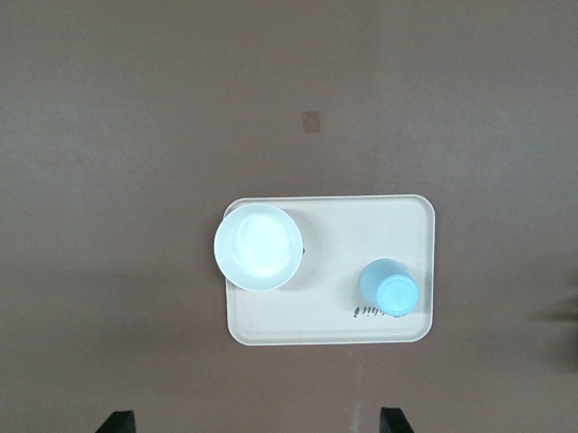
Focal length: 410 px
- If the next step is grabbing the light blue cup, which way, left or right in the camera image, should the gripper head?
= right
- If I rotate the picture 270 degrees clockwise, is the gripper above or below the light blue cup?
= below
